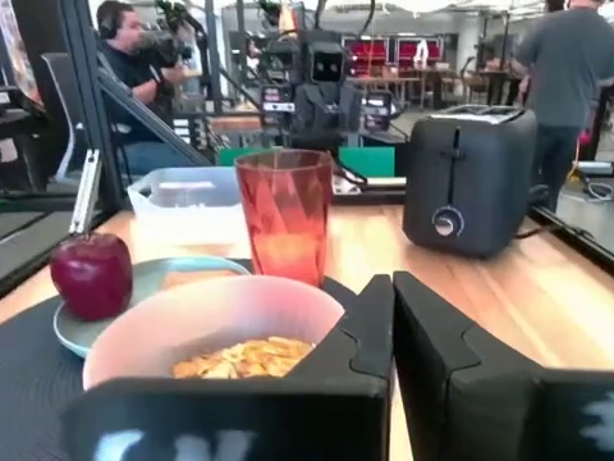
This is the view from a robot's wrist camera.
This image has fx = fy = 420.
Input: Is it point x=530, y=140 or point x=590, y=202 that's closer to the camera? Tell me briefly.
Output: The closer one is point x=530, y=140.
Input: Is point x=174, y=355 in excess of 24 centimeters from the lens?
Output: yes
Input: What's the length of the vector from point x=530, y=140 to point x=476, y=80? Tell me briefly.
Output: Just about 494.1 centimeters.
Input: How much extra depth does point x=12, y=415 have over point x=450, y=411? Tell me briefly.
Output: Looks like 26.3 centimeters.
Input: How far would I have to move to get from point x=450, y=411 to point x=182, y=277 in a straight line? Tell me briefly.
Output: About 46.7 centimeters apart.
